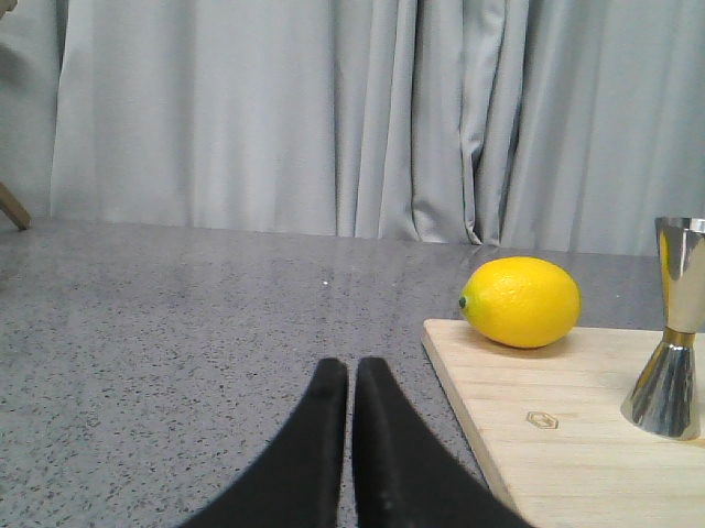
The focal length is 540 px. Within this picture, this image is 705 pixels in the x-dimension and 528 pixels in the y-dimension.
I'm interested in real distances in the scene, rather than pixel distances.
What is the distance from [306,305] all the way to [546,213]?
447mm

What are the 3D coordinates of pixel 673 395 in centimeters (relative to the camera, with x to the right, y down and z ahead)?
(17.7, 8.5, 30.4)

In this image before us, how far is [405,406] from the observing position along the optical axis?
0.09 meters

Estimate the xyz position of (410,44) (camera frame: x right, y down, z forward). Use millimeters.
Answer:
(72, -247, 683)

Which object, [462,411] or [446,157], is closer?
[462,411]

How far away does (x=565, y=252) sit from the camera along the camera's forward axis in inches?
30.55

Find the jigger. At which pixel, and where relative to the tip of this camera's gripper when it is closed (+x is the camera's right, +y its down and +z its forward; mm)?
[672, 331], offset (177, 17, 187)

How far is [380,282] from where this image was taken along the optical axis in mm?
579

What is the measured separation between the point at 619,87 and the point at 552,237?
0.22m

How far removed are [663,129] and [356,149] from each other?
41.8cm

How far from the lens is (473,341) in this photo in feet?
1.32

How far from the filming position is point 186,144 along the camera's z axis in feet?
2.39

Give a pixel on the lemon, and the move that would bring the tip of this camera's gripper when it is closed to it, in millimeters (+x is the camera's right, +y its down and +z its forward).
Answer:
(520, 303), offset (113, 8, 250)

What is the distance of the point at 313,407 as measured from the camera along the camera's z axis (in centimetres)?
9.0

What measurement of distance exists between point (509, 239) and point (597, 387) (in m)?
0.44

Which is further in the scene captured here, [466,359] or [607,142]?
[607,142]

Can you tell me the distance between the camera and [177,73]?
0.70m

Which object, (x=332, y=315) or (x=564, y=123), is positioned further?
(x=564, y=123)

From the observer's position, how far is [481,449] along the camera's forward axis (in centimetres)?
28.6
